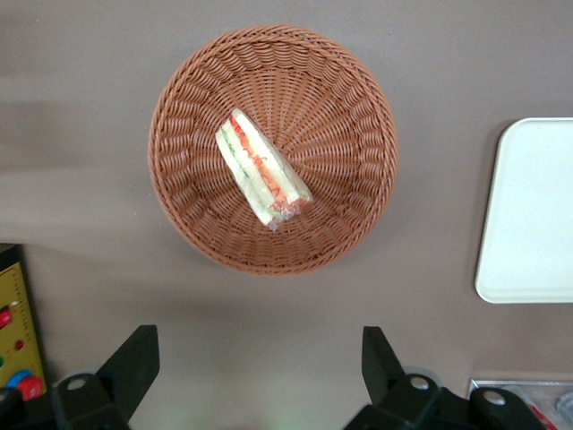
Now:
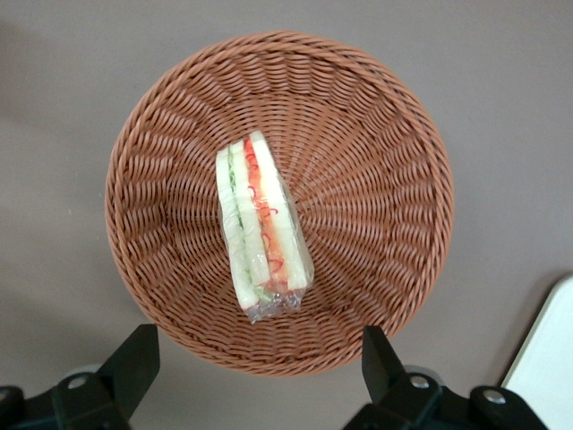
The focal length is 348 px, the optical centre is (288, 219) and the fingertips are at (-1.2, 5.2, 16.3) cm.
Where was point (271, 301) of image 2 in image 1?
[281, 214]
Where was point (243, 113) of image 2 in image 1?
[222, 99]
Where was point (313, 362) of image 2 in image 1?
[333, 252]
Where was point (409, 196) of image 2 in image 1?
[359, 112]
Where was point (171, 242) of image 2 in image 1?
[209, 208]
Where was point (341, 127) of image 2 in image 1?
[293, 81]
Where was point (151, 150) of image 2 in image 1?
[172, 150]
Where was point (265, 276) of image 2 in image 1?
[271, 200]
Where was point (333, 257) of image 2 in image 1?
[323, 176]
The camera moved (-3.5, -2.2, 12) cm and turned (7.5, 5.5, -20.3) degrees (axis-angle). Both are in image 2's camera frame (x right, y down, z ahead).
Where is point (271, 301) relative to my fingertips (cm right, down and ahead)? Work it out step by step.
Same point in image 1: (281, 214)
Lens distortion: small
With the camera's turn undone = (281, 214) rotated by (-7.5, -5.5, 20.3) degrees = (242, 251)
Disparity in y = 251 − 301 = -50 px
Pixels from centre = 251 − 219 = 32 px
Depth = (focal length × move down − pixels from centre × move ahead) / disparity = (348 × (-2.2) − 32 × 12) / (-50) = (-765.6 − 384) / (-50) = -1149.6 / (-50) = 23.0 cm
Right of the camera = (x − centre x) × depth / focal length = (271 − 288) × 23.0 / 348 = -1.1 cm
Down from the camera = (y − centre y) × depth / focal length = (301 − 219) × 23.0 / 348 = 5.4 cm
From the fingertips = (right, down, depth) − fingertips = (-1.1, 5.4, 23.0) − (-1.2, 5.2, 16.3) = (0.1, 0.2, 6.7) cm
Would closing now pinch that exact spot? no
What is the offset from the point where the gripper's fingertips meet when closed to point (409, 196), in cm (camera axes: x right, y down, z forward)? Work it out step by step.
Same point in image 1: (359, 112)
Lens distortion: small
With the camera's turn undone = (359, 112) rotated by (-7.5, -5.5, 20.3) degrees = (347, 185)
Disparity in x = 347 − 409 = -62 px
Pixels from centre = 347 − 288 = 59 px
Depth = (focal length × move right − pixels from centre × move ahead) / disparity = (348 × (-3.5) − 59 × 12) / (-62) = (-1218 − 708) / (-62) = -1926 / (-62) = 31.1 cm
Right of the camera = (x − centre x) × depth / focal length = (409 − 288) × 31.1 / 348 = 10.8 cm
Down from the camera = (y − centre y) × depth / focal length = (196 − 219) × 31.1 / 348 = -2.1 cm
From the fingertips = (right, down, depth) − fingertips = (10.8, -2.1, 31.1) − (-1.2, 5.2, 16.3) = (12.0, -7.3, 14.8) cm
Would closing now pinch that exact spot? no
